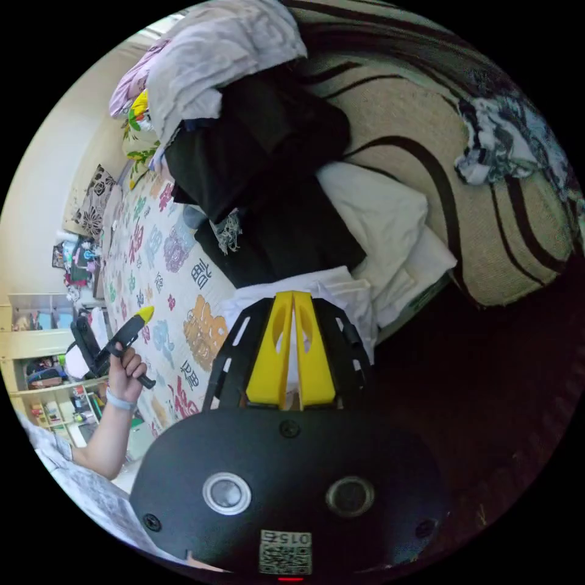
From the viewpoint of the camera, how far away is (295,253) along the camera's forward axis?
0.250 metres

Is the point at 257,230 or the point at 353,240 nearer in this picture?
the point at 353,240

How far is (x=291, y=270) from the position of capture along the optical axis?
10.11 inches

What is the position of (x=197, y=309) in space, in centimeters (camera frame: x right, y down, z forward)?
(-23.4, 3.4, 38.9)

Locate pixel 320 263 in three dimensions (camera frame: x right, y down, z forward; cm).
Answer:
(4.0, -4.4, 22.9)

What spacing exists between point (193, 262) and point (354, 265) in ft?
1.268

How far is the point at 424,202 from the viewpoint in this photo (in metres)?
0.128

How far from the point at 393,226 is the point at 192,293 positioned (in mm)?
440

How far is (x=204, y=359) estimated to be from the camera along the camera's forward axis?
38.3 centimetres

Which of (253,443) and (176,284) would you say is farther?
(176,284)

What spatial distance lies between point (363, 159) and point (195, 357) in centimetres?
53.8

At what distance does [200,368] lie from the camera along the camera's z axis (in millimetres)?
391

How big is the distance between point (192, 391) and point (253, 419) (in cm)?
51.7

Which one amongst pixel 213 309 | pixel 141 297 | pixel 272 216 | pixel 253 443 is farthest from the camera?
pixel 141 297

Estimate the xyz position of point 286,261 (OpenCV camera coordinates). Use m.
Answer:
(-0.007, -0.053, 0.261)

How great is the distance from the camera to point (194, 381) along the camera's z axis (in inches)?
15.88

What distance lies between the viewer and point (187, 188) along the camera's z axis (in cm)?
17.9

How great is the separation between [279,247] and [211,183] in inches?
5.44

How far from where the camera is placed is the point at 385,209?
164 mm

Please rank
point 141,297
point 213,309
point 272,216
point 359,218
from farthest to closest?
1. point 141,297
2. point 213,309
3. point 272,216
4. point 359,218

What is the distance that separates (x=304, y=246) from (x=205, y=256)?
0.269 m

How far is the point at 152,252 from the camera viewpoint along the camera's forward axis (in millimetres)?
494

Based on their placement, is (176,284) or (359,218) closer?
(359,218)
